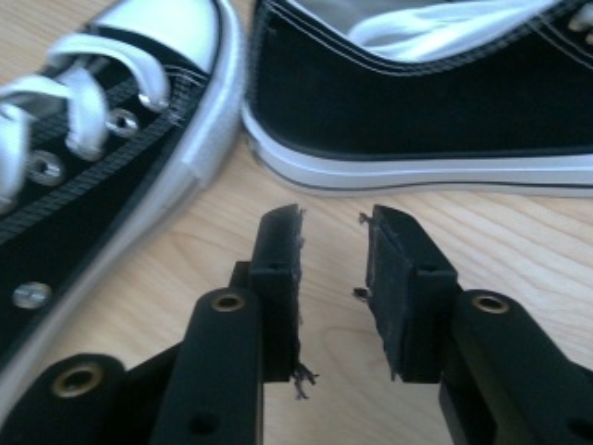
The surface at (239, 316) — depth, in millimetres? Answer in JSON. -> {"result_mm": 69}
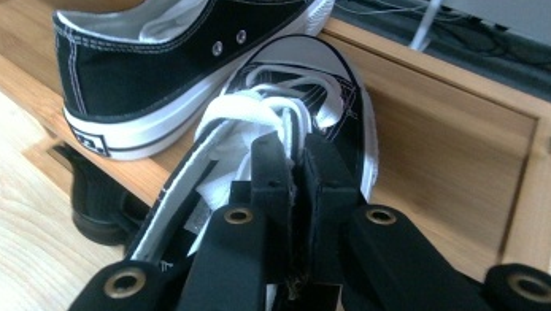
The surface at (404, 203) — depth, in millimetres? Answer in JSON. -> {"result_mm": 199}
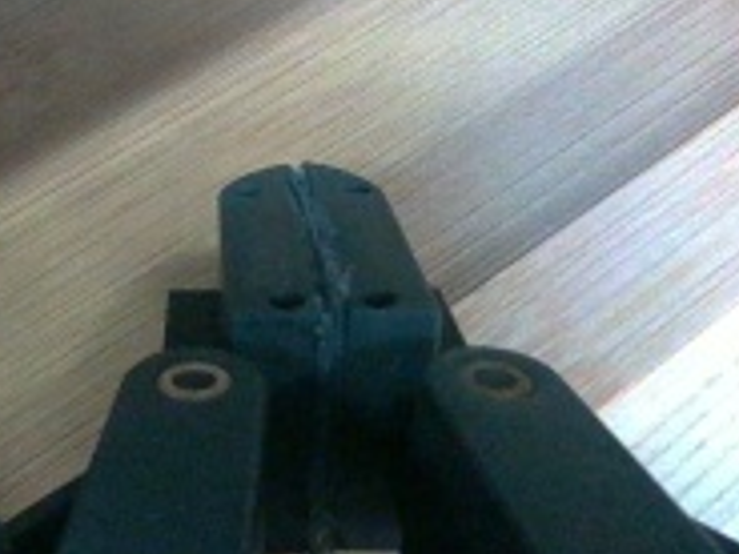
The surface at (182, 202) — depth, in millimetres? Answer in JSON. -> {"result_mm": 124}
